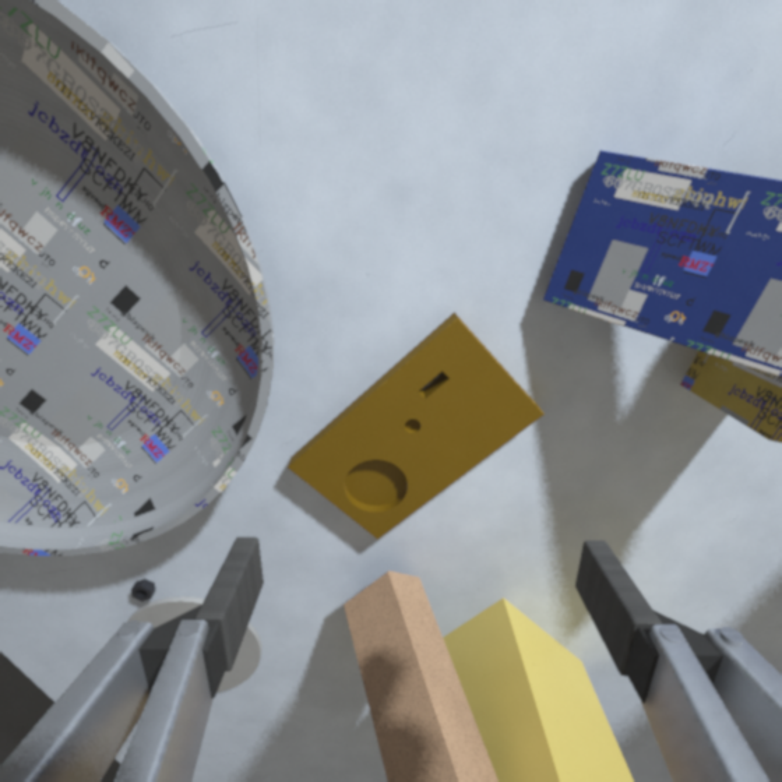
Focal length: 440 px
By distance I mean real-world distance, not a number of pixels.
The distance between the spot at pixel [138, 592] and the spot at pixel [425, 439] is 23 centimetres.
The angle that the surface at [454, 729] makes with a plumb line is 0°.
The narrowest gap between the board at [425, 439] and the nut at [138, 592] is 14 centimetres.
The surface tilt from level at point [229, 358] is 21°.
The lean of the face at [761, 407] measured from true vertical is 0°.
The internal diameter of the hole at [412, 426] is 1 centimetre.
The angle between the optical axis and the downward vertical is 24°.
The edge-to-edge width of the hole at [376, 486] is 4 centimetres.
